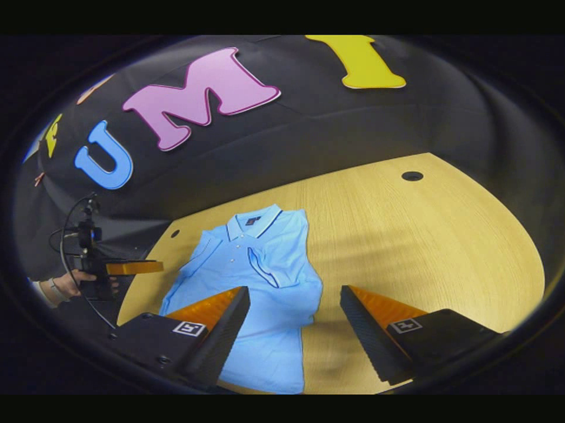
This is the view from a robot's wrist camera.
distance camera the surface at (x=436, y=294)
A rough figure will do. 17 cm
By what amount is the surface at (x=434, y=173) deeper than the surface at (x=377, y=85)? A rough figure will do. 5 cm
Camera-wise, the surface at (x=362, y=84) or the surface at (x=226, y=245), which is closer? the surface at (x=362, y=84)
How far would I have to move to get from the surface at (x=362, y=84) to the surface at (x=436, y=294) in a straight line? A rough figure will do. 49 cm
how far is it the surface at (x=329, y=205) to the surface at (x=434, y=173)
A rough figure will do. 31 cm
In this image, is the surface at (x=329, y=205) over 66 cm away from the camera? (Y/N) N
How far does the surface at (x=379, y=90) lie from the point of view of this shot? A rough figure will do. 32 cm
